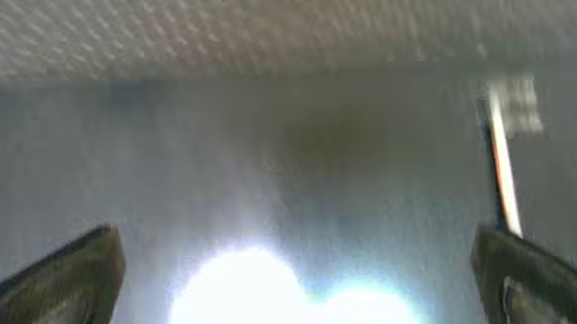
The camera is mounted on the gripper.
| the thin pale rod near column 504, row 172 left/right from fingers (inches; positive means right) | +6.4 |
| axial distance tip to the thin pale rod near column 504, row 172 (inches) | 7.4 |
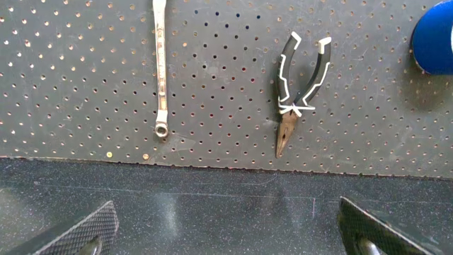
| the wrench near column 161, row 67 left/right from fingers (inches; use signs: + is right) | -3.5 |
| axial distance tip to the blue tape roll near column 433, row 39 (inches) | 9.1 |
